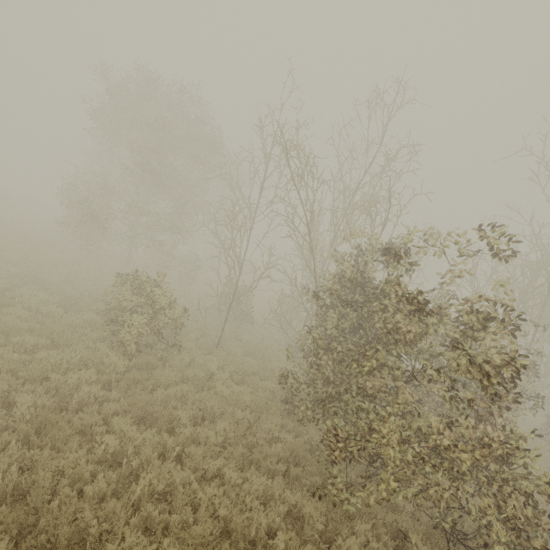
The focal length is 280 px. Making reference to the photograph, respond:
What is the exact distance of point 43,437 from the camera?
5.09 metres

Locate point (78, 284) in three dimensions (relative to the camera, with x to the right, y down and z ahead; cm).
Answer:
(-1009, 51, 1413)

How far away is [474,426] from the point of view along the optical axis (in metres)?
5.52

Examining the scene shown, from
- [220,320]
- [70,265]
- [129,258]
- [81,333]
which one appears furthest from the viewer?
[129,258]

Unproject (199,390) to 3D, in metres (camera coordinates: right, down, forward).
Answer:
(-2.43, 3.74, 8.89)

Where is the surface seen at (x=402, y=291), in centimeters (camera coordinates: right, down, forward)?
(229, 30, 493)

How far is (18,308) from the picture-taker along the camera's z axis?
9.62 m

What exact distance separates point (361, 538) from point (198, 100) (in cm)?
2475

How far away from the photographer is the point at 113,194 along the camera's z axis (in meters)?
19.3

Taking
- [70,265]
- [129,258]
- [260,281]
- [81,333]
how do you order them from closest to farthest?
[81,333] < [70,265] < [129,258] < [260,281]

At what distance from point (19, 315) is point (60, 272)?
292 inches

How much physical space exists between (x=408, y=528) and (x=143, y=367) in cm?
804

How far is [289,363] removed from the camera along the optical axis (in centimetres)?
1363

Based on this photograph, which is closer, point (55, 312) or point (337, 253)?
point (337, 253)

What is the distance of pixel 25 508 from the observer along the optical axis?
4215mm

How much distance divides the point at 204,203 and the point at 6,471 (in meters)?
20.0

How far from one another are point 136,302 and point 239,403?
483 cm

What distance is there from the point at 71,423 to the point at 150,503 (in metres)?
2.48

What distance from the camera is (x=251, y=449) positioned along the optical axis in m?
7.19

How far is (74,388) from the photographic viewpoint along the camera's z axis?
6711 mm

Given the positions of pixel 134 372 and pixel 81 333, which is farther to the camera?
pixel 81 333

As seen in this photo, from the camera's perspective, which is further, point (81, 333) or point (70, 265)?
point (70, 265)

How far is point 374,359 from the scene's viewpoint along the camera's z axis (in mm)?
5375
